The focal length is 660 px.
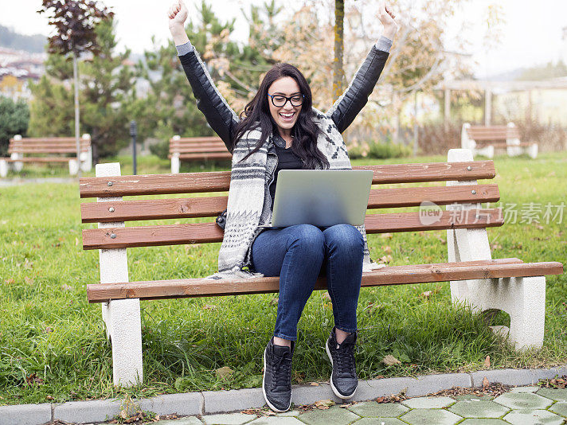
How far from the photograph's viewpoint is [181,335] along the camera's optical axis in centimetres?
333

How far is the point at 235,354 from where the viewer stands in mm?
3211

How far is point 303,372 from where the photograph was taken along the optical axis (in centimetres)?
314

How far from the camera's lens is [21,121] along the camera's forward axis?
16500 mm

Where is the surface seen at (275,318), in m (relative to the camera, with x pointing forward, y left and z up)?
(3.55, 0.04, -0.57)

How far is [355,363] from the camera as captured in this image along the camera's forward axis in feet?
10.1

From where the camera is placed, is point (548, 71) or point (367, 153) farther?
point (548, 71)

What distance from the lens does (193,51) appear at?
3152 mm

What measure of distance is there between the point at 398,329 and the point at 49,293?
7.04ft

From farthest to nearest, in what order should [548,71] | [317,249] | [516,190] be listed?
[548,71]
[516,190]
[317,249]

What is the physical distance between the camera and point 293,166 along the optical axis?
3.33m

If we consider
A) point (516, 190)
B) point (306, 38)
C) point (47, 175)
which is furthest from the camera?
point (47, 175)

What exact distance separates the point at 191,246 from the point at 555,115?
1660cm

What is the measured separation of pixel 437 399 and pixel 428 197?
3.63ft

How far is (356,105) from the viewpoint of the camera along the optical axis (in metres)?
3.48

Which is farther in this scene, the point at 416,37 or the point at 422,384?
the point at 416,37

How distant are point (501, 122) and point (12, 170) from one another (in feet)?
45.2

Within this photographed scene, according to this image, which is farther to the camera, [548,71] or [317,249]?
[548,71]

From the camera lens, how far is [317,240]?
113 inches

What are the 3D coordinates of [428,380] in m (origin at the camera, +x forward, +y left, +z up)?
(3.04, -0.67, -0.77)

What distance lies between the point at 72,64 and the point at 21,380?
45.2 feet

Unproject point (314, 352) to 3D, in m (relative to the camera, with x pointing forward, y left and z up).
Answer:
(3.18, -0.15, -0.67)

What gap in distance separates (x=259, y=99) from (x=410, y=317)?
56.3 inches
